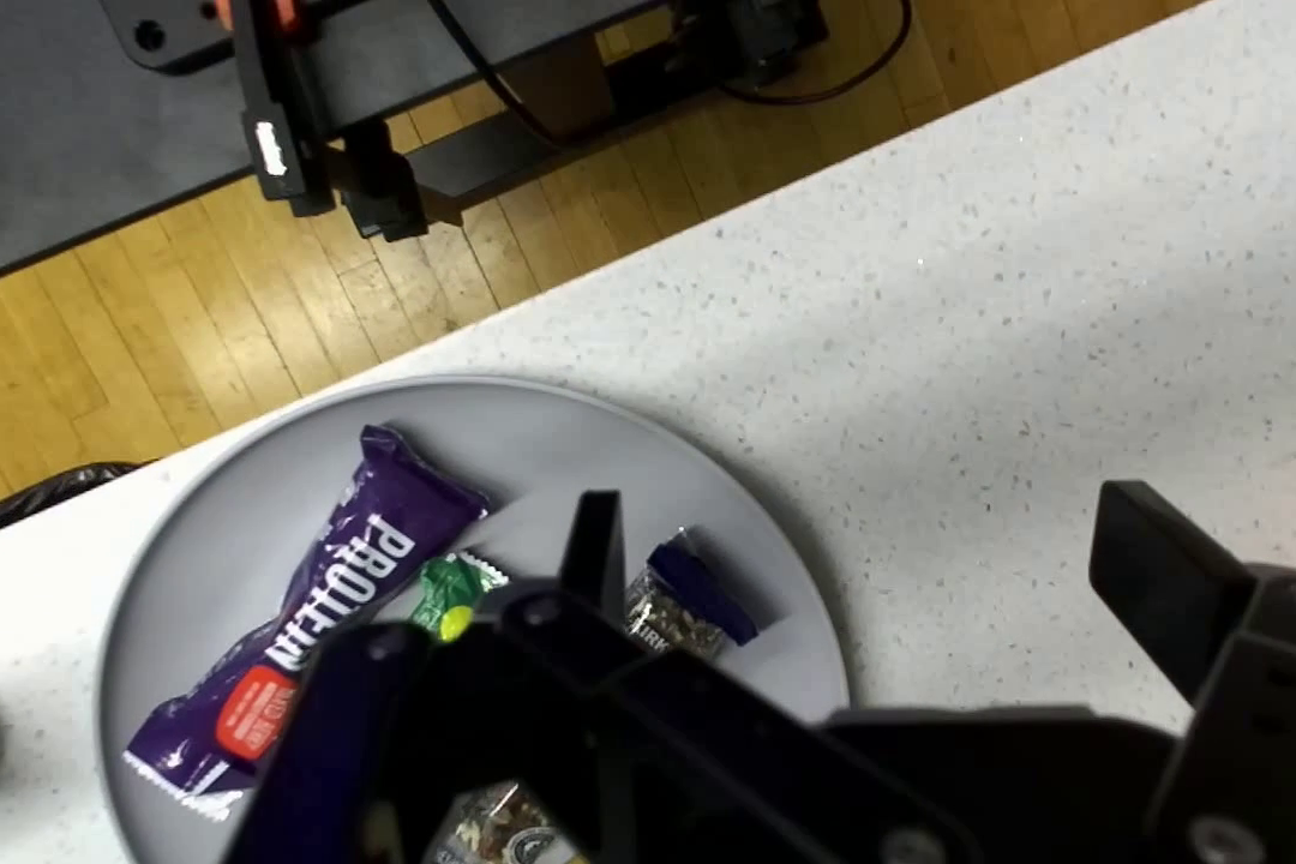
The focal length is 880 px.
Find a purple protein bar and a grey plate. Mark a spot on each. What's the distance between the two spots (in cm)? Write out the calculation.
Purple protein bar: at (203, 739), depth ~ 29.2 cm
Grey plate: at (528, 439), depth ~ 30.2 cm
Difference in the image plane ~ 14.6 cm
Depth difference = 30.2 - 29.2 = 1.0 cm
Total distance = sqrt(difference in the image plane**2 + depth difference**2) = sqrt(14.6**2 + 1.0**2) = 14.6 cm
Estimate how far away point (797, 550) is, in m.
0.32
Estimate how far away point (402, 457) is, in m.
0.29
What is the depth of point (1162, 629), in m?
0.14
